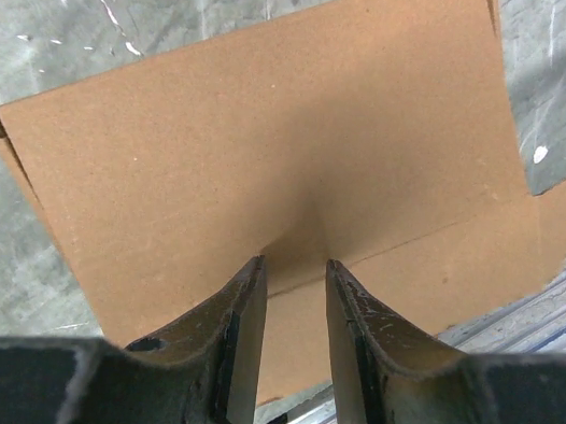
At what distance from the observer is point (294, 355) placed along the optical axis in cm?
16.5

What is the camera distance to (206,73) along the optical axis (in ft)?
0.456

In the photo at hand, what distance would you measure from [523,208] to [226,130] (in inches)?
4.80

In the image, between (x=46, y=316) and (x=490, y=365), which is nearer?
(x=490, y=365)

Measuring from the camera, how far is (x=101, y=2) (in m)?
0.172

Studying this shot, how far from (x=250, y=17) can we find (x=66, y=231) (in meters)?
0.116

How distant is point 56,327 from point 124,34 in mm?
147

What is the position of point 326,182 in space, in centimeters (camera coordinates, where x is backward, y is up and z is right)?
(-15.1, 1.1, 1.6)

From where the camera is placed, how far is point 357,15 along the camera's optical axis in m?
0.143

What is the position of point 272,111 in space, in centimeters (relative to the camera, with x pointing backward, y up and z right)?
(-14.3, 3.4, -0.3)

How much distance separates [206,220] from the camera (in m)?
0.149

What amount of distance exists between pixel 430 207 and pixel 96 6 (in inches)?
6.10

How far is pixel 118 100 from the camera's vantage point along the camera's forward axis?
0.137m

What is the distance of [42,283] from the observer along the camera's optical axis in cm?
20.6

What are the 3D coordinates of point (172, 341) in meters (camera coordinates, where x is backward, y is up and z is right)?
(-0.076, -0.023, -0.020)

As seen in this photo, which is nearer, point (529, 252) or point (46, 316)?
point (529, 252)

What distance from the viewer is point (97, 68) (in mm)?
179

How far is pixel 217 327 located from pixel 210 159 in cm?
7.3

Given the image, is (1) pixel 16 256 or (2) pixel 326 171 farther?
(1) pixel 16 256

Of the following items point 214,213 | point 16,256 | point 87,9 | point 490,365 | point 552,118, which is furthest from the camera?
point 552,118

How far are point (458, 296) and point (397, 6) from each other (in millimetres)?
115

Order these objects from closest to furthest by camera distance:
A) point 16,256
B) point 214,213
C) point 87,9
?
point 214,213 → point 87,9 → point 16,256

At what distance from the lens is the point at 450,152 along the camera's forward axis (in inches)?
6.11
